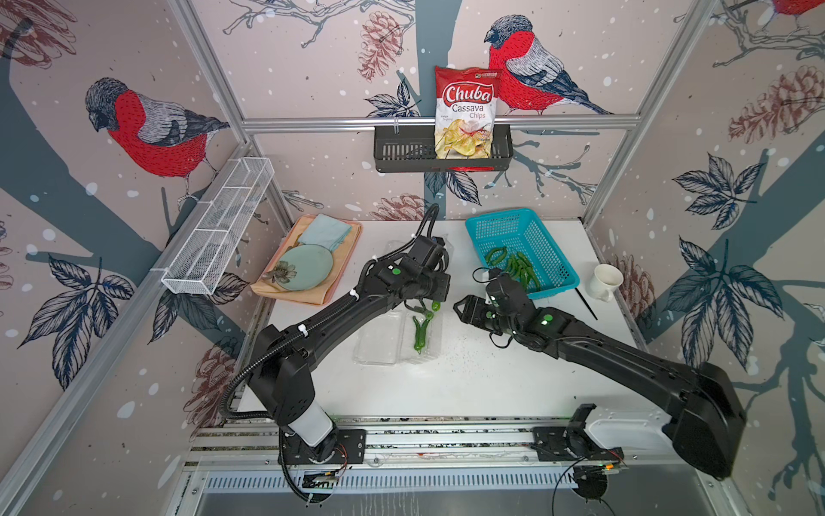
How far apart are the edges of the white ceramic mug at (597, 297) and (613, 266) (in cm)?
11.1
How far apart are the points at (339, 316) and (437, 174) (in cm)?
76.2
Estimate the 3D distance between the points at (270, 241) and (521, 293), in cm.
96.5
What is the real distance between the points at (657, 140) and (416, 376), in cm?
95.9
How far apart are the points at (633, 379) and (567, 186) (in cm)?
84.5
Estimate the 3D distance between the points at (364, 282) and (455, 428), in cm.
49.4
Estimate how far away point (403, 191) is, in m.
1.176
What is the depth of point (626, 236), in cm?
108.7
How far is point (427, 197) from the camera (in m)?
1.183
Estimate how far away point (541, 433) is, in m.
0.759
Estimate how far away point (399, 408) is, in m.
0.812
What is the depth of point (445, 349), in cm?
89.7
